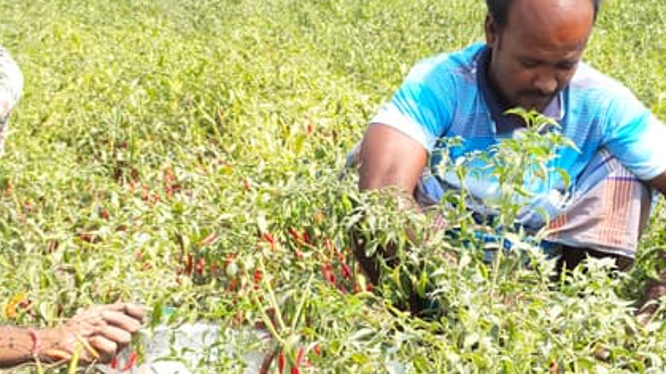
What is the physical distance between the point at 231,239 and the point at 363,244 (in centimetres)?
46

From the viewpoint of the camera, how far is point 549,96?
3.17 metres

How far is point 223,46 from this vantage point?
662 centimetres

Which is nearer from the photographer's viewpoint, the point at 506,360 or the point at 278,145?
the point at 506,360

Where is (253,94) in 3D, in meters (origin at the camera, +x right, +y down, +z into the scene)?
(-0.37, -0.44, 5.44)

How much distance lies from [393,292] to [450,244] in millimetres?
328

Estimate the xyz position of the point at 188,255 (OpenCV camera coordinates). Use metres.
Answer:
(-0.42, 0.20, 3.32)

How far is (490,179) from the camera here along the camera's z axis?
10.2 feet

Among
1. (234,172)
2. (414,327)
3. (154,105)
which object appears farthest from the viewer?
(154,105)

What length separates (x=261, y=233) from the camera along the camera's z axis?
9.47ft

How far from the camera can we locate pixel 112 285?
3.43 m

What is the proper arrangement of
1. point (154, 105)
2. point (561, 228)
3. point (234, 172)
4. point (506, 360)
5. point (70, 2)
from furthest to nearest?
point (70, 2), point (154, 105), point (234, 172), point (561, 228), point (506, 360)

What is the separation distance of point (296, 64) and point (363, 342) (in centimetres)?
409

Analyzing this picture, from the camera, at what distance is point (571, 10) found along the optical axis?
2946 mm

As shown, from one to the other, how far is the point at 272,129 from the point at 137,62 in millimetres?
1419

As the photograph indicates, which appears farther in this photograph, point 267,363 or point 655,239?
point 655,239

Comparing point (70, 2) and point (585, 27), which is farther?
point (70, 2)

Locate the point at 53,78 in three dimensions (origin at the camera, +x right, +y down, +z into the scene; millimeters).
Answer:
(-1507, -577, 6258)

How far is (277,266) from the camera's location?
9.38 feet

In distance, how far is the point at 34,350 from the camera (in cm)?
300

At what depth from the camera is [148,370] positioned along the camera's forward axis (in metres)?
3.16

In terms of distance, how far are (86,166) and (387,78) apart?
2.52 meters

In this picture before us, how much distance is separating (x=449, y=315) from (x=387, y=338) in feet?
0.51
